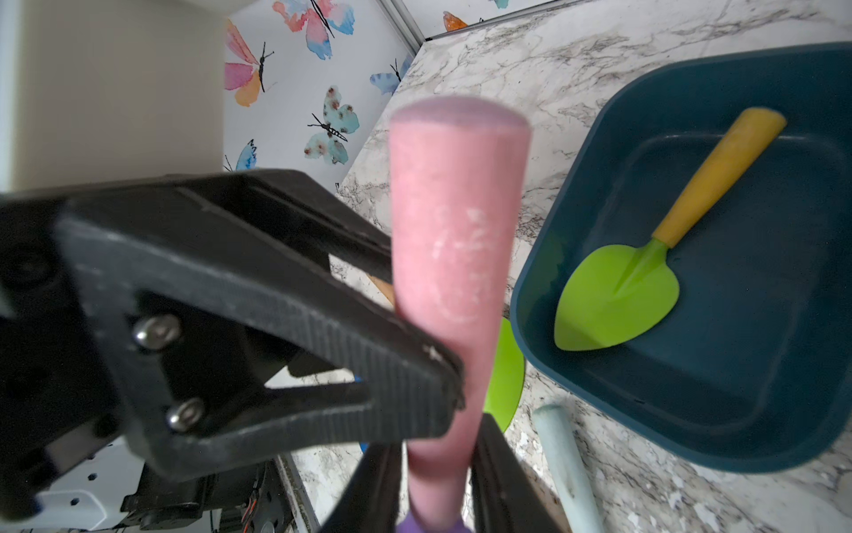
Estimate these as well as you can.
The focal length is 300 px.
[request] where's the yellow handle at 759,125 from the tool tip, lateral vertical and depth
(Unit: mm)
[reply] right 225 mm, then up 77 mm, then forward 162 mm
[request] whats the distance gripper tips -> the dark teal storage box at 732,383
(Unit: mm)
[reply] 219 mm
